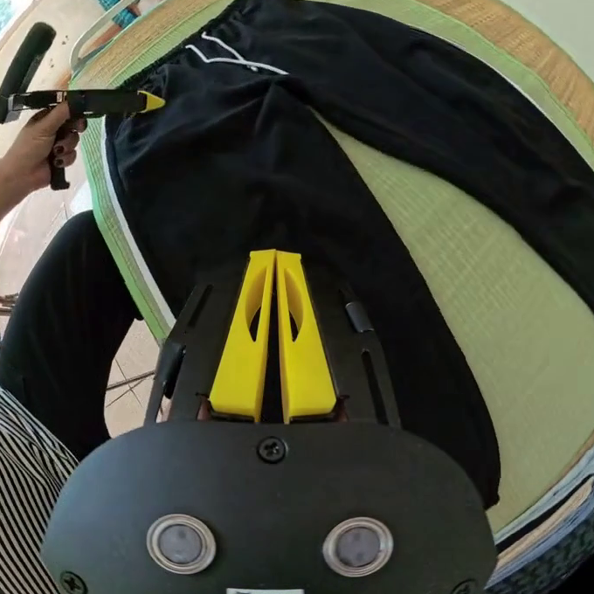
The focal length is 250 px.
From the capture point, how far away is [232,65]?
10.44 inches

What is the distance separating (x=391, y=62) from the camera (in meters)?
0.230

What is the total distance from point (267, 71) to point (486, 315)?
43.5 cm

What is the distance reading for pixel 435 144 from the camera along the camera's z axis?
0.232 m

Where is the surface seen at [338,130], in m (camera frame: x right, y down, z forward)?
(0.057, -0.206, 0.261)

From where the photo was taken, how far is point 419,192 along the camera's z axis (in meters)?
0.248

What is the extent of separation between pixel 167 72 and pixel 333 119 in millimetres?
314

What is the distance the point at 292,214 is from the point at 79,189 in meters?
1.568

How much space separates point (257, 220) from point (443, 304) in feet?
0.729

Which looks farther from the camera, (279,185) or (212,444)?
(279,185)

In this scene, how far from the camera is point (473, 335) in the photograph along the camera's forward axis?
242 mm

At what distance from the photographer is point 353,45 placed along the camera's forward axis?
23.6 cm

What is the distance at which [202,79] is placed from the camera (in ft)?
0.864

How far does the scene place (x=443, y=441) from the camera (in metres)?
0.233

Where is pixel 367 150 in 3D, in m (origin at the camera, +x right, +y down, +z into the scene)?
(0.089, -0.172, 0.256)

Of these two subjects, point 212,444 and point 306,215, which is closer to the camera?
point 212,444

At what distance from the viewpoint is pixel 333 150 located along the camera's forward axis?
0.250m

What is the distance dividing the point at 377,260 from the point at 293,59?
12.55 inches

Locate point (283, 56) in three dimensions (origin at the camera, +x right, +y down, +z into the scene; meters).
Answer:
(-0.011, -0.358, 0.255)

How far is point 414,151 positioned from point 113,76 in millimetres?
678
